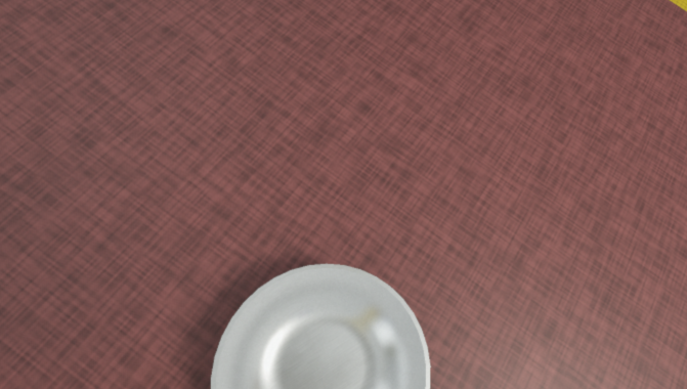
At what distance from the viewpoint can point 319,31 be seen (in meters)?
0.40

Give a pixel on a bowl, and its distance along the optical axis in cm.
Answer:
[321,364], 29.3 cm

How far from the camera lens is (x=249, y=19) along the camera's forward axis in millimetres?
398

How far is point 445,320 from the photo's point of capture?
12.40 inches

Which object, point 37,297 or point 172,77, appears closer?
point 37,297

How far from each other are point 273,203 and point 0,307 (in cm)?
19.4

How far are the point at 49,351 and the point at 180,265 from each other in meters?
0.10

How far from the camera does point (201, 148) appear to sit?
1.139ft

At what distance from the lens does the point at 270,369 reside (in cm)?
28.9

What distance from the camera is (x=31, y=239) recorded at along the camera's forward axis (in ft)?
1.02

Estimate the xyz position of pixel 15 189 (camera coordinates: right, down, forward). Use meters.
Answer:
(-0.243, -0.003, 0.322)

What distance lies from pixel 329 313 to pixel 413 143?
6.69 inches

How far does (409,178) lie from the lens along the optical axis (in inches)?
14.00

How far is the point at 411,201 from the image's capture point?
348 millimetres

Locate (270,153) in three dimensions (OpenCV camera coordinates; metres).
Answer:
(-0.061, -0.035, 0.352)

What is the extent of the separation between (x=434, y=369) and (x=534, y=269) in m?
0.12
